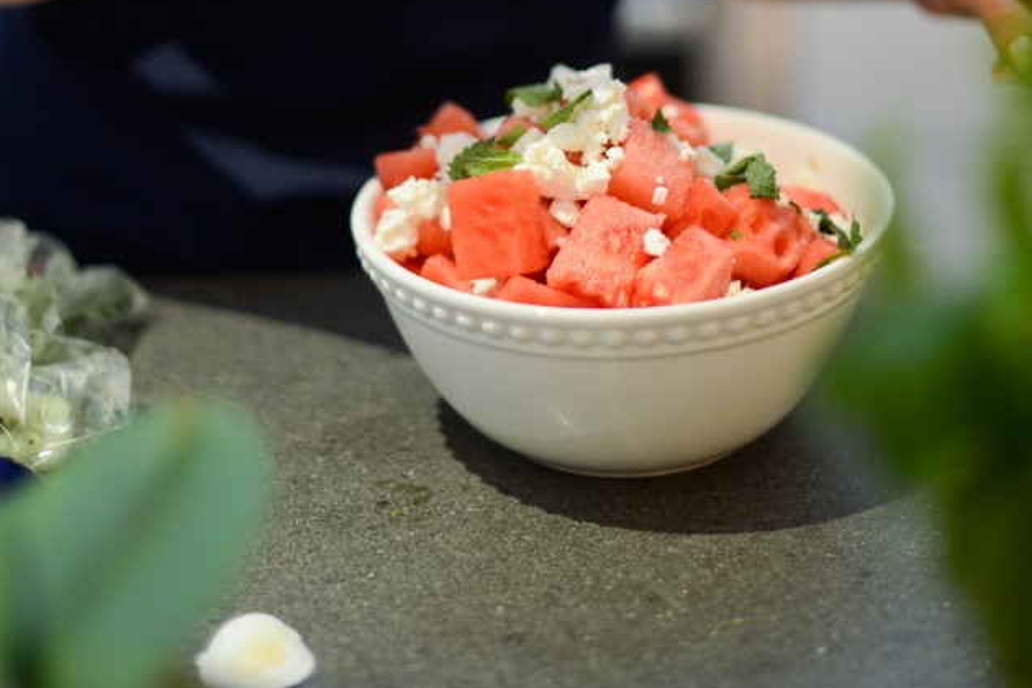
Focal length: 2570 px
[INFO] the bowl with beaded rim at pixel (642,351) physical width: 0.17 m.
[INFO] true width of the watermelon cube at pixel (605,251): 0.03 m.
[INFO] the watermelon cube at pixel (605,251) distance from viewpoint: 0.98 m.
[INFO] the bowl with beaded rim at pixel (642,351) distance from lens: 0.96 m.
